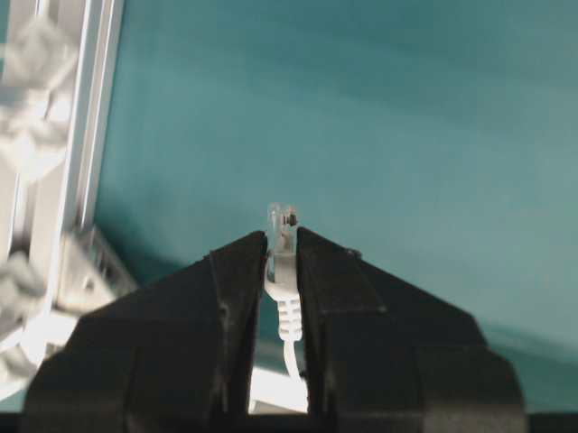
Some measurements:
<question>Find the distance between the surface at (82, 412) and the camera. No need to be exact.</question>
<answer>3 in</answer>
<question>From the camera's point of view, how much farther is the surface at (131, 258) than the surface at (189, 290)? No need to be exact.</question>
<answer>6 in</answer>
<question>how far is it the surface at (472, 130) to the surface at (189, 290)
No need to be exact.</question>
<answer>6 in</answer>
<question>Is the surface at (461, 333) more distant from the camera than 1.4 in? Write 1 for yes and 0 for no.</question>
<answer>1</answer>
